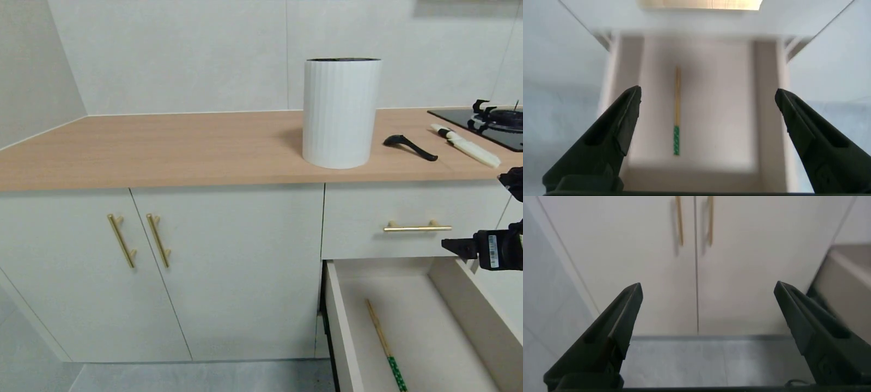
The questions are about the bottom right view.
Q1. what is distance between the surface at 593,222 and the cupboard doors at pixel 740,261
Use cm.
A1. 44.9 cm.

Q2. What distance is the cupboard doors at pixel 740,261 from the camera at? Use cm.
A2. 57.5 cm.

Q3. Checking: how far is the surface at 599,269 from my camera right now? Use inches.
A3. 23.4 in.

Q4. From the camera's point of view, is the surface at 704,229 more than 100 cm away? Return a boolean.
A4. False

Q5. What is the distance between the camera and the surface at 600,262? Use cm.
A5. 57.5 cm.

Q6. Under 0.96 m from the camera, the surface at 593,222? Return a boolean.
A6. True

